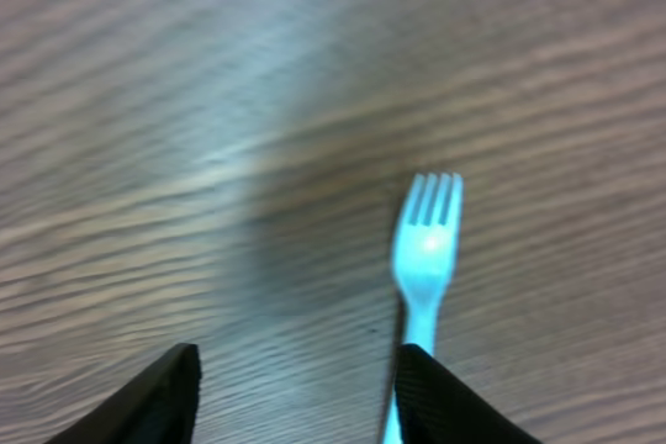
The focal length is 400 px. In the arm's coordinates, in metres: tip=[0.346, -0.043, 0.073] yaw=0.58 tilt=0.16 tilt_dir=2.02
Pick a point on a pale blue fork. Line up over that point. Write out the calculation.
Pale blue fork: at (429, 221)
Going straight down, the gripper lands at: (286, 251)
Gap right in the image ≈ 0.057 m
Gap up in the image ≈ 0.016 m
Image right, in the arm's axes = (cos(yaw), sin(yaw)) = (cos(0.58), sin(0.58)) = (0.836, 0.548)
Image up, in the arm's axes = (-sin(yaw), cos(yaw)) = (-0.548, 0.836)
Move = gap right × image right + gap up × image up = 0.057 × (0.836, 0.548) + 0.016 × (-0.548, 0.836) = (0.039, 0.045) m
New position = tip + move = (0.346, -0.043) + (0.039, 0.045) = (0.385, 0.002) m
Length of the move = √(0.039² + 0.045²) = 0.060 m
Already lined up (within 0.02 m)? 0.060 ≥ 0.02, so no
